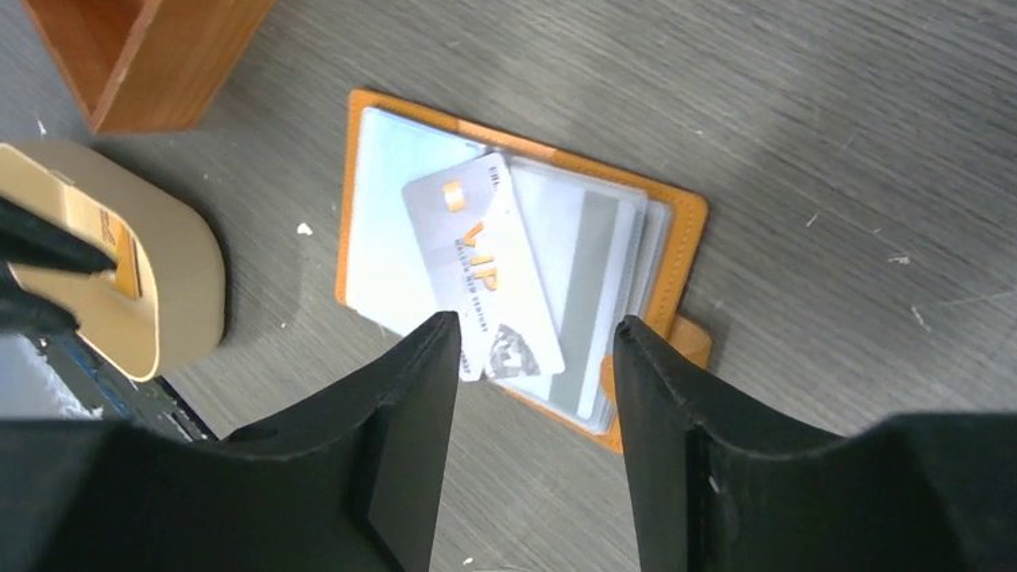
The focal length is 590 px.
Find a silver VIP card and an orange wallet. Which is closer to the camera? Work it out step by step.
Silver VIP card: at (466, 220), depth ≈ 22.5 cm
Orange wallet: at (692, 220), depth ≈ 18.6 cm
Compare the depths: 18.6 < 22.5
Closer: orange wallet
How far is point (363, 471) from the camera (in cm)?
7.2
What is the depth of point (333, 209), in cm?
27.8
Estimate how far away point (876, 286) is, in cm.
16.8
